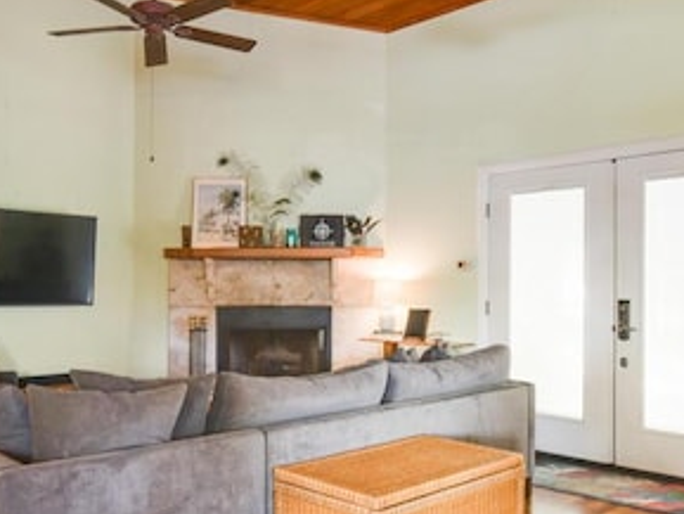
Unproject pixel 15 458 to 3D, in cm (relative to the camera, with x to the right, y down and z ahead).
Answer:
(-104, 64, 218)

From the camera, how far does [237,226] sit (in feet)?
19.9

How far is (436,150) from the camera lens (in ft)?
20.2

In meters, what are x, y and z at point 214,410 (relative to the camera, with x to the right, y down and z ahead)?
(-0.47, 0.56, 2.58)

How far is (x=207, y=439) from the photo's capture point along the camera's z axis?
2.44 metres

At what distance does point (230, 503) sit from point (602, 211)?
3.58m

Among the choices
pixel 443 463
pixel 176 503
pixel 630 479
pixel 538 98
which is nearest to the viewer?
pixel 176 503

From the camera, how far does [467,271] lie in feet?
19.3

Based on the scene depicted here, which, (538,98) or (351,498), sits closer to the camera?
(351,498)

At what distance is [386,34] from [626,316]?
3292mm

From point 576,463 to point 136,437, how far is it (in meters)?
3.71

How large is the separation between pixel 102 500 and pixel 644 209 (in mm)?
4003

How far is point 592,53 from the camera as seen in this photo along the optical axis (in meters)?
5.23

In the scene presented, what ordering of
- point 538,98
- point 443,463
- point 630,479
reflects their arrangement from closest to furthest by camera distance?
point 443,463
point 630,479
point 538,98

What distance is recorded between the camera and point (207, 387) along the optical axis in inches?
99.7

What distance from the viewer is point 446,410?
3416 millimetres

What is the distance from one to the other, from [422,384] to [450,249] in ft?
9.00

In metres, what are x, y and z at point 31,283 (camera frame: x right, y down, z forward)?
(-2.35, 0.20, 5.31)

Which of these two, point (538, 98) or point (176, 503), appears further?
point (538, 98)

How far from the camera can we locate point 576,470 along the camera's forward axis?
16.0 ft

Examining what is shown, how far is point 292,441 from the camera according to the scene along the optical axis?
2.70 metres

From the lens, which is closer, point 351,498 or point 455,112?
point 351,498

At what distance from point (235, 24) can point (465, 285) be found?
9.62ft
